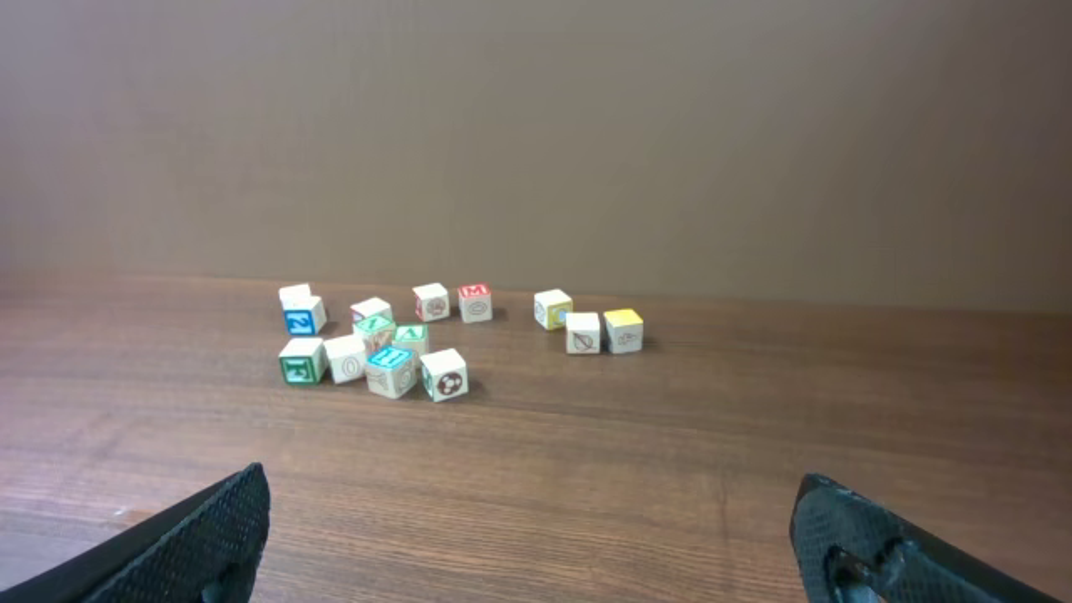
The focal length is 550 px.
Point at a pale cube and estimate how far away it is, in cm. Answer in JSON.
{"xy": [344, 349], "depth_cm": 46.8}
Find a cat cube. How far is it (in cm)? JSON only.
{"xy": [392, 362], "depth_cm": 44.7}
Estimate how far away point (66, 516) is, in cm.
34.2
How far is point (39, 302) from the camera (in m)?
0.650
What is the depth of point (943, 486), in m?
0.349
